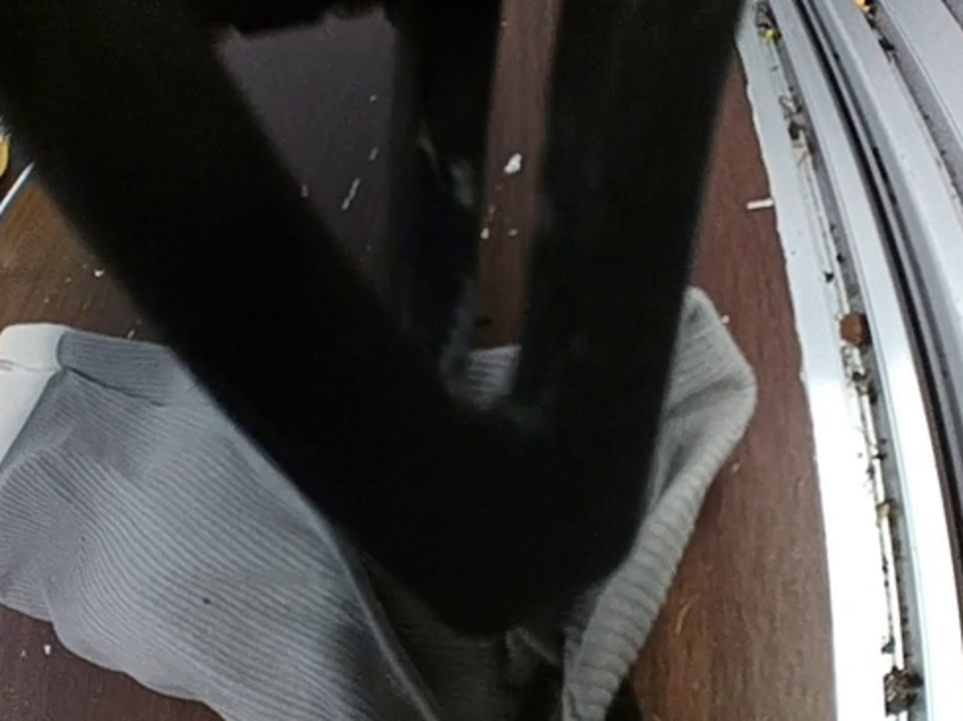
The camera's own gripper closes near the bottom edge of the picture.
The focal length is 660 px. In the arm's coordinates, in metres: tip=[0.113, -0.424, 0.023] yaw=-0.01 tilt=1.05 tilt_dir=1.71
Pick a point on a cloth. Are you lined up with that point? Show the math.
Cloth: pixel (97, 499)
Going straight down, the gripper lands at: (599, 694)
Gap right in the picture ≈ -0.109 m
Gap up in the picture ≈ 0.030 m
Picture right, in the arm's axes = (cos(yaw), sin(yaw)) = (cos(-0.01), sin(-0.01)) = (1.000, -0.010)
Picture up, in the arm's axes = (-sin(yaw), cos(yaw)) = (0.010, 1.000)
Move = gap right × picture right + gap up × picture up = -0.109 × (1.000, -0.010) + 0.030 × (0.010, 1.000) = (-0.109, 0.031) m
New position = tip + move = (0.113, -0.424) + (-0.109, 0.031) = (0.004, -0.393) m
Length of the move = √((-0.109)² + 0.031²) = 0.113 m
Lined up (within 0.02 m)? 0.113 ≥ 0.02, so no
